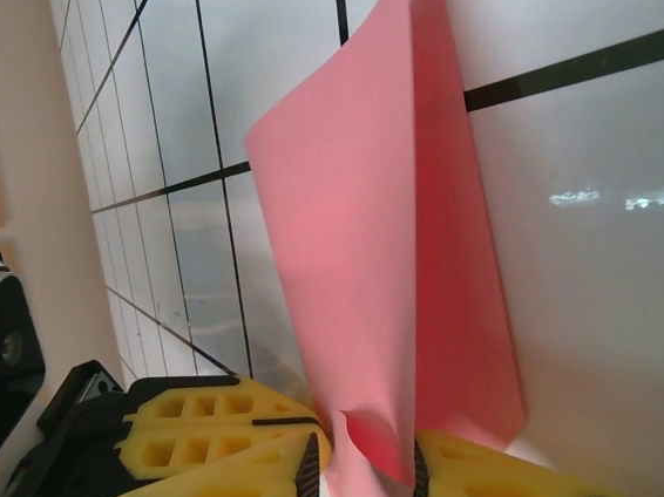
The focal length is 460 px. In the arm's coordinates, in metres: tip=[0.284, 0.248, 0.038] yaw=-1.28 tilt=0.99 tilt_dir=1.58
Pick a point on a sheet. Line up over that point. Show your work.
Sheet: at (375, 257)
Going straight down, the gripper lands at: (427, 427)
Gap right in the image ≈ -0.019 m
Gap up in the image ≈ 0.036 m
Image right, in the arm's axes = (cos(yaw), sin(yaw)) = (cos(-1.28), sin(-1.28)) = (0.287, -0.958)
Image up, in the arm's axes = (-sin(yaw), cos(yaw)) = (0.958, 0.287)
Move = gap right × image right + gap up × image up = -0.019 × (0.287, -0.958) + 0.036 × (0.958, 0.287) = (0.029, 0.029) m
Target = tip + move = (0.284, 0.248) + (0.029, 0.029) = (0.313, 0.277) m
Length of the move = √(0.029² + 0.029²) = 0.041 m
Lined up already (within 0.02 m)? 0.041 ≥ 0.02, so no
